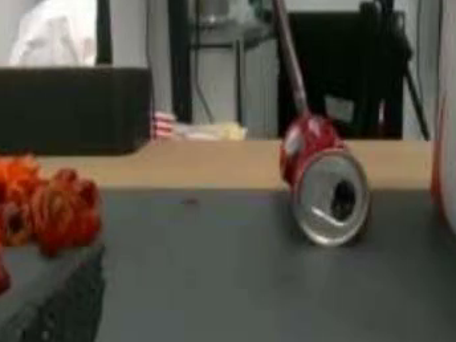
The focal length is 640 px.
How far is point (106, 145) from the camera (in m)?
0.75
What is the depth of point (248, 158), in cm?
73.9
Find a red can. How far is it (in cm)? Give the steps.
Location: (326, 180)
Edge pixels: (291, 189), (362, 167)
Apparent span = √((362 - 291)² + (189 - 167)²) = 74 px
Actual span ≈ 5.1 cm
Depth = focal length · actual span / apparent span = 640 · 5.1 / 74 = 44.1 cm
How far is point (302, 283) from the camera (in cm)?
39.8
